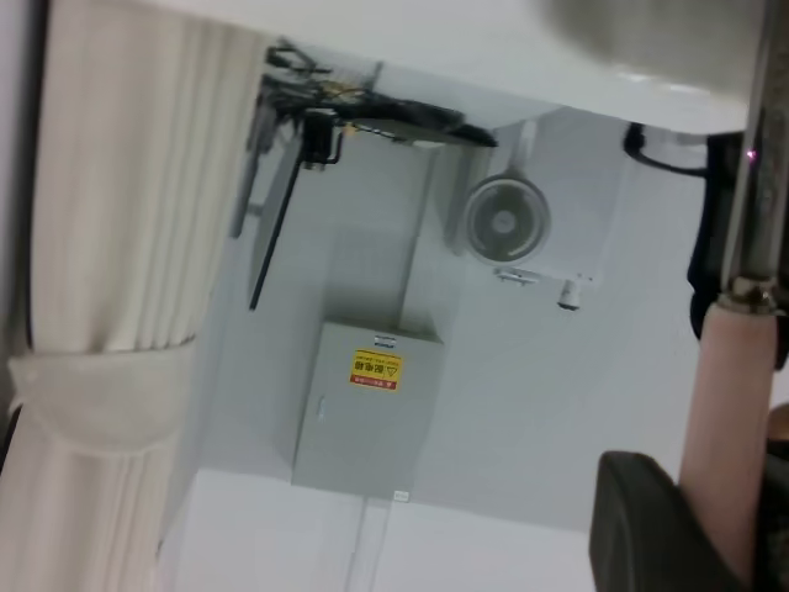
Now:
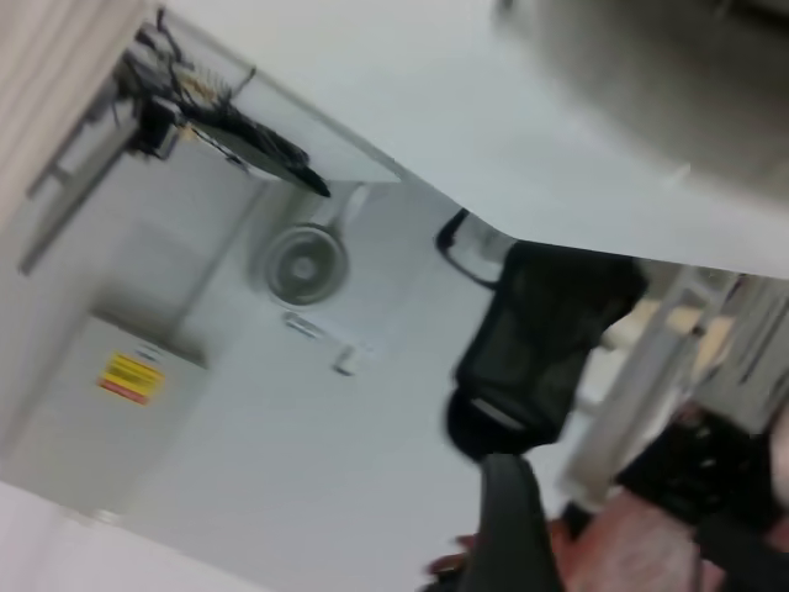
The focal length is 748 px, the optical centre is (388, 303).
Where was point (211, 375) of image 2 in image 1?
[447, 346]
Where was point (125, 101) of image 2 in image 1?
[285, 122]
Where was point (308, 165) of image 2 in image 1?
[467, 122]
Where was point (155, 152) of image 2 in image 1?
[328, 158]
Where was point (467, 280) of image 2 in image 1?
[671, 174]
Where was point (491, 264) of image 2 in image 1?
[693, 148]
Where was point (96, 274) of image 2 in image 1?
[316, 285]
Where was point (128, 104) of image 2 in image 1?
[289, 123]
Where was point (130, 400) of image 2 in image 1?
[380, 389]
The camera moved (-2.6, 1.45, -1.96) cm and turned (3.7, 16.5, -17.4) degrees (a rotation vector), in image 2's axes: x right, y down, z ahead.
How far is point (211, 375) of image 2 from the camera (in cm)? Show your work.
In image 1: (447, 346)
Lens distortion: small
With the camera's turn undone = (447, 346) rotated by (-3.7, -16.5, 17.4) degrees = (208, 379)
Parallax in y = 379 - 375 = 4 px, too small to triangulate
Depth by eye: about 360.6 cm
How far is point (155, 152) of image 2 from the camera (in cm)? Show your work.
In image 1: (328, 158)
Lens distortion: small
With the camera's turn undone = (328, 158) rotated by (-3.7, -16.5, 17.4) degrees = (148, 155)
Parallax in x = 148 - 155 = -7 px, too small to triangulate
Depth by eye: about 222.7 cm
